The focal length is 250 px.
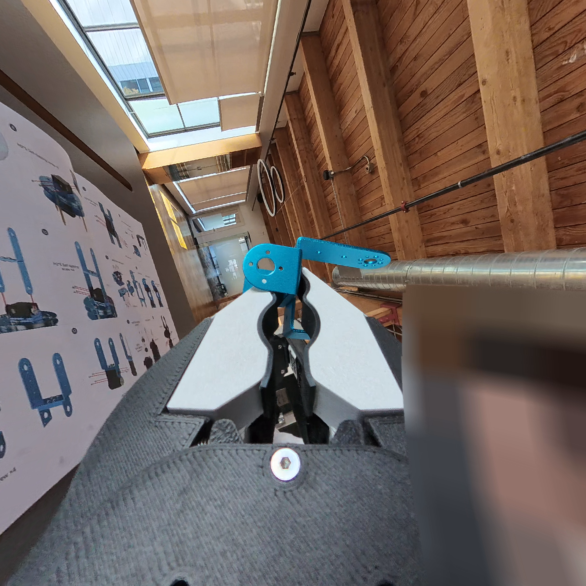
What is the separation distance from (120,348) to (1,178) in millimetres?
165

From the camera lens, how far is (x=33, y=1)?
2.421 meters

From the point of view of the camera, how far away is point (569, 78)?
4.830 ft

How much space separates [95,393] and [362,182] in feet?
13.435

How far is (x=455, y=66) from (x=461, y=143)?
583 millimetres

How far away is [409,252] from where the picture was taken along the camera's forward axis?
2892mm

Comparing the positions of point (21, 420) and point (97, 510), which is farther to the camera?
point (21, 420)

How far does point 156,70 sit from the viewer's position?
362.4 cm

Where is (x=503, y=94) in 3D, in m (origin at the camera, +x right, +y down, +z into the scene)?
(1.343, -1.267, 1.569)

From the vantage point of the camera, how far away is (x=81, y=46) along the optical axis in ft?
9.527

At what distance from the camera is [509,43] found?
1535 mm

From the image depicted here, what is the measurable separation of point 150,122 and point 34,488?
652.6 centimetres

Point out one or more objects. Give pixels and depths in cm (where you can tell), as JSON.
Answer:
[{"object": "blue metal bracket", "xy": [273, 269]}, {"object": "metal duct", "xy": [475, 269], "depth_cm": 168.2}]

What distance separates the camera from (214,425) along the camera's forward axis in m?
0.060

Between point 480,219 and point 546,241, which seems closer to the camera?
point 546,241

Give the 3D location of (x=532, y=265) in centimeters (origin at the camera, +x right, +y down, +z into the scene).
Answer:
(134.2, -15.5, 137.9)

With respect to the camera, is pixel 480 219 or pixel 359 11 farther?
pixel 359 11

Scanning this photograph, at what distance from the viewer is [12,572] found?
12.3 cm
